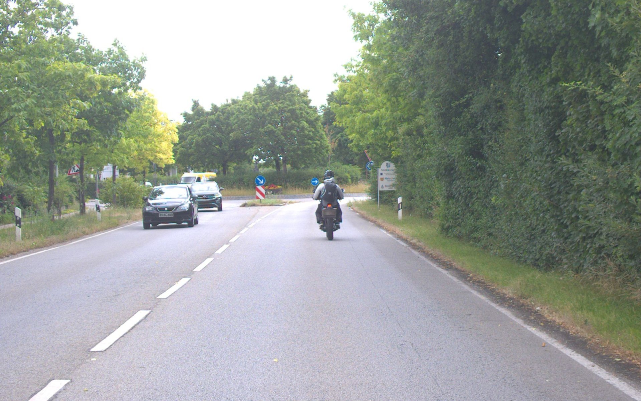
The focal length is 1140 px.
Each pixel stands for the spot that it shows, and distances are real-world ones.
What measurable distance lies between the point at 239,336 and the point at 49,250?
16129mm

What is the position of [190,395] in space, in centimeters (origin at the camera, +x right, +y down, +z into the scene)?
(-90, 140, 808)

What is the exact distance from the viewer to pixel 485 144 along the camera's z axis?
22869 millimetres

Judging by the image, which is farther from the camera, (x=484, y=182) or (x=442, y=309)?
(x=484, y=182)

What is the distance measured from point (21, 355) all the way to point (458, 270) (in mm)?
10761

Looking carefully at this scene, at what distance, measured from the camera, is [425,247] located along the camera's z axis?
85.2 ft

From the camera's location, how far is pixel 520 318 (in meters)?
12.8

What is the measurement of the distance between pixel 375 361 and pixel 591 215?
6.14 metres

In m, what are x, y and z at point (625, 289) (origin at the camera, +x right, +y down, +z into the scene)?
(3.76, 1.13, 14.01)

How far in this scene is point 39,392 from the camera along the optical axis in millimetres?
8045

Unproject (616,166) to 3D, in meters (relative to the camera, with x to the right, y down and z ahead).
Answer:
(3.60, -0.36, 13.79)

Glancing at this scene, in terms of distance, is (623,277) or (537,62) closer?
(623,277)

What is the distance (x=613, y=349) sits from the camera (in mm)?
10292

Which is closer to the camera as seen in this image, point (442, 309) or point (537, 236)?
point (442, 309)

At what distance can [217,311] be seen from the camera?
13.1 m

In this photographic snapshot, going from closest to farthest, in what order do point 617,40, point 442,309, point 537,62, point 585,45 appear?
point 617,40 < point 442,309 < point 585,45 < point 537,62

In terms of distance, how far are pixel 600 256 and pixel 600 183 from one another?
3.18ft

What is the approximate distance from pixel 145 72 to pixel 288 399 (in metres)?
34.9

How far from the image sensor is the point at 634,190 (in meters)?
12.4

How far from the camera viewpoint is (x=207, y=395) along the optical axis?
8049 millimetres

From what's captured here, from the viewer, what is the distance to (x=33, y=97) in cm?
3014

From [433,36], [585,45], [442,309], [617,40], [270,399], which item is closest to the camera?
[270,399]

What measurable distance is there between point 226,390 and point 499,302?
22.7ft
